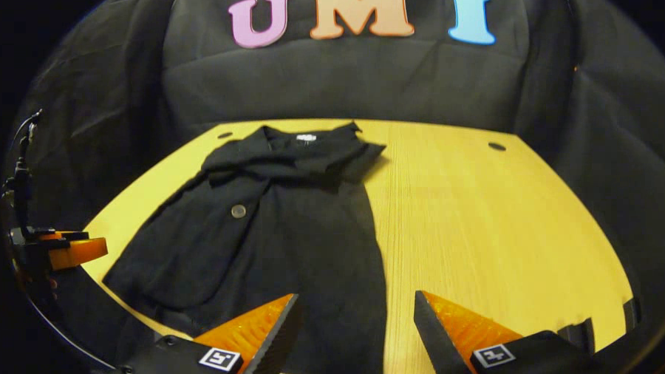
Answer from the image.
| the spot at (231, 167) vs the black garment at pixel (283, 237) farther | the spot at (231, 167) |
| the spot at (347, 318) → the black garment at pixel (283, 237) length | 14 cm |
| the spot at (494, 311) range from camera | 17 cm |
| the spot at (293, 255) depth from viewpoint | 26 cm |
